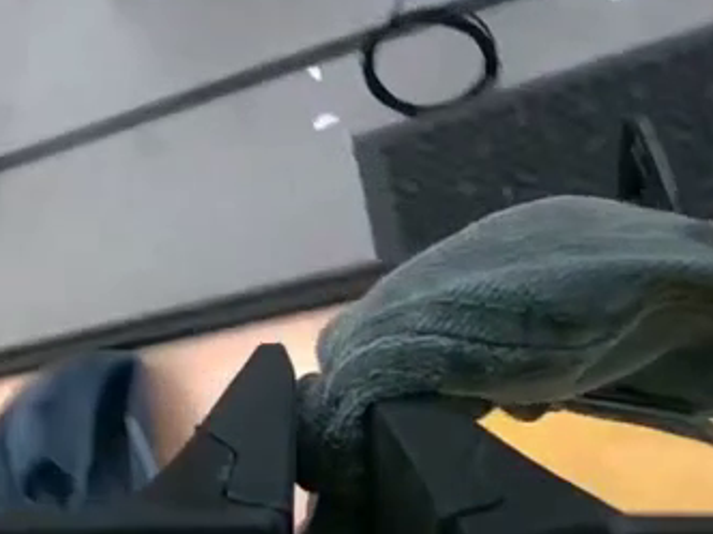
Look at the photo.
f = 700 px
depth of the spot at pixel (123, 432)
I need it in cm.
45.8
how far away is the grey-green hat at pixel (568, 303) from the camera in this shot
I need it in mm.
108
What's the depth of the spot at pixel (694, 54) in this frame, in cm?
87.8
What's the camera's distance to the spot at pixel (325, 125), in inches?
67.2
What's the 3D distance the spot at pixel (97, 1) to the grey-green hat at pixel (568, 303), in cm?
252.5
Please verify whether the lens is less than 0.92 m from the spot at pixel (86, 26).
No
